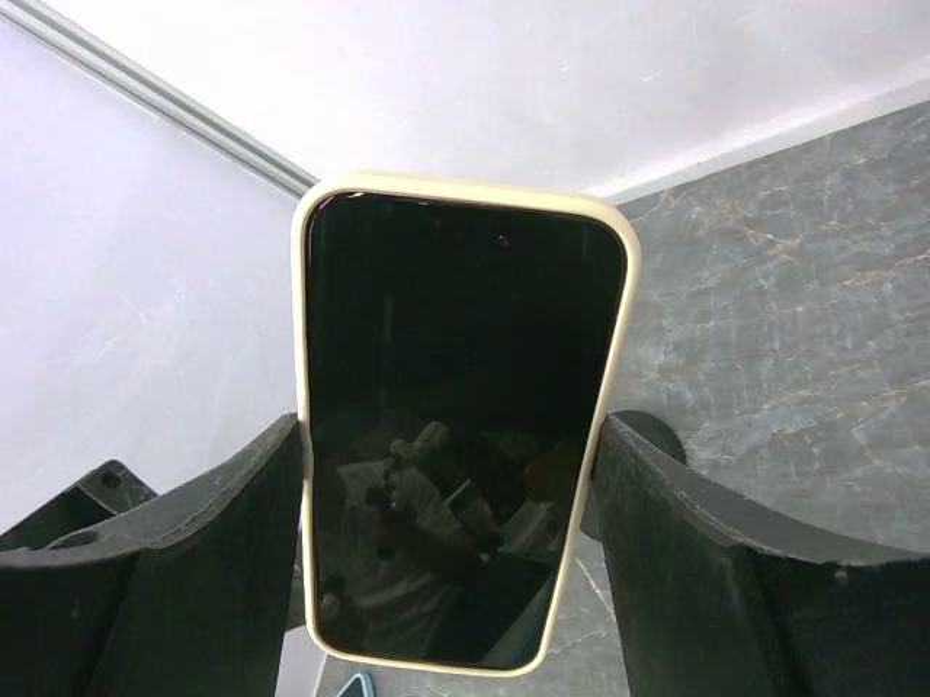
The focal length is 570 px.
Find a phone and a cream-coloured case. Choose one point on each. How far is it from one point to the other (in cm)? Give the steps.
Phone: pixel (462, 308), depth ≈ 12.8 cm
Cream-coloured case: pixel (375, 182), depth ≈ 11.7 cm
Difference across the image ≈ 3.1 cm
Depth difference = 12.8 − 11.7 = 1.1 cm
Straight-line distance = √(difference across the image² + depth difference²) = √(3.1² + 1.1²) = 3.3 cm
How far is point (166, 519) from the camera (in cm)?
8.3
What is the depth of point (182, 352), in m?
0.69
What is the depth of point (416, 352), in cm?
13.3
